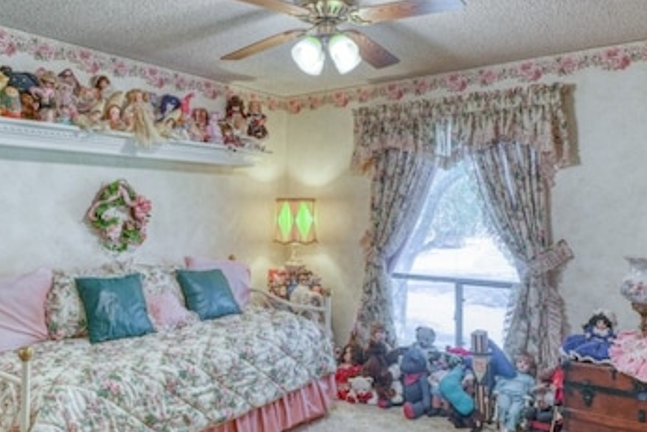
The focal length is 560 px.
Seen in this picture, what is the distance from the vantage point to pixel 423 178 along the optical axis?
4.43 meters

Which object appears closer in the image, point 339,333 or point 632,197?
point 632,197

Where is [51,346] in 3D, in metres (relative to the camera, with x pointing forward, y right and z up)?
(3.08, -1.52, -0.73)

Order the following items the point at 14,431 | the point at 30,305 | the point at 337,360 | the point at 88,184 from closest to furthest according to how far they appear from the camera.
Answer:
the point at 14,431 → the point at 30,305 → the point at 88,184 → the point at 337,360

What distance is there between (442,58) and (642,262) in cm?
185

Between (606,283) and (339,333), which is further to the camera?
(339,333)

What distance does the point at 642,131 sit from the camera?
366 centimetres

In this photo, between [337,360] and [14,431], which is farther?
[337,360]

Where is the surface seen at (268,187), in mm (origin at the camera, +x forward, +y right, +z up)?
(5124, -517, 263)

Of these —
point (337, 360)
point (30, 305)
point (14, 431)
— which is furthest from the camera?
point (337, 360)

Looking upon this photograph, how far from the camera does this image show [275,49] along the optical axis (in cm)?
367

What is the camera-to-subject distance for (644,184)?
366cm

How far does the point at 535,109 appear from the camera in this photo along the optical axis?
12.9 feet

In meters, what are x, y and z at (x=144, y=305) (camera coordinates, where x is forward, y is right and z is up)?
(3.51, -1.14, -0.57)

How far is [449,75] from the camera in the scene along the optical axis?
4363 mm

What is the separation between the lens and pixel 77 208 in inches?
146

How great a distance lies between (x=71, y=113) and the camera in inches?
134

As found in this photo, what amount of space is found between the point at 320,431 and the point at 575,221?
7.38 feet

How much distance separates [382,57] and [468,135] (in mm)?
1616

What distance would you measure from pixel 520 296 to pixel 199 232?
2503 mm

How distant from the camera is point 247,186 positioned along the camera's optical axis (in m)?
4.92

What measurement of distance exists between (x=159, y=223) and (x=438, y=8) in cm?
277

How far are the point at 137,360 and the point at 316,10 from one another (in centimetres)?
198
